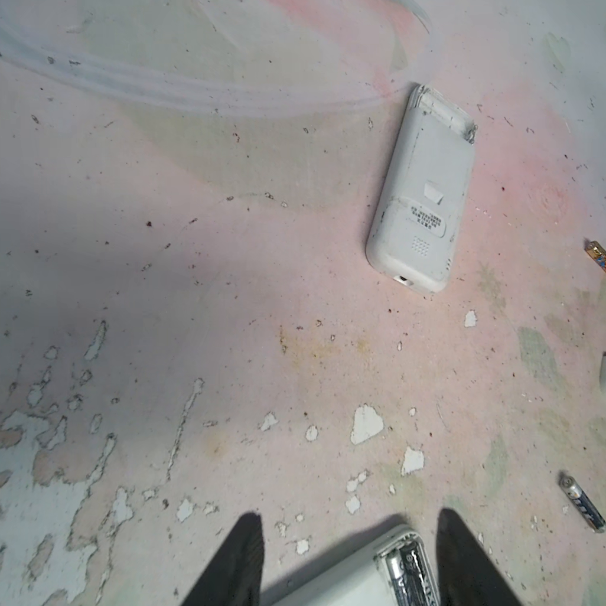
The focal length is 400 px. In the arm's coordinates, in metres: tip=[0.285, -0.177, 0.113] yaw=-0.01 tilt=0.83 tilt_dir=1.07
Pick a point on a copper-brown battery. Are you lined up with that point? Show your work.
Copper-brown battery: at (594, 249)
Spot straight below the gripper: (236, 469)
Offset right in the picture ≈ 0.287 m
Offset up in the picture ≈ 0.145 m
Picture right, in the arm's axes = (cos(yaw), sin(yaw)) = (cos(-0.01), sin(-0.01)) = (1.000, -0.010)
Picture up, in the arm's axes = (-sin(yaw), cos(yaw)) = (0.010, 1.000)
Move = offset right × picture right + offset up × picture up = 0.287 × (1.000, -0.010) + 0.145 × (0.010, 1.000) = (0.288, 0.142) m
Goal = tip + move = (0.285, -0.177) + (0.288, 0.142) = (0.573, -0.035) m
Distance to move = √(0.288² + 0.142²) = 0.321 m
Lined up (within 0.02 m)? 0.321 ≥ 0.02, so no
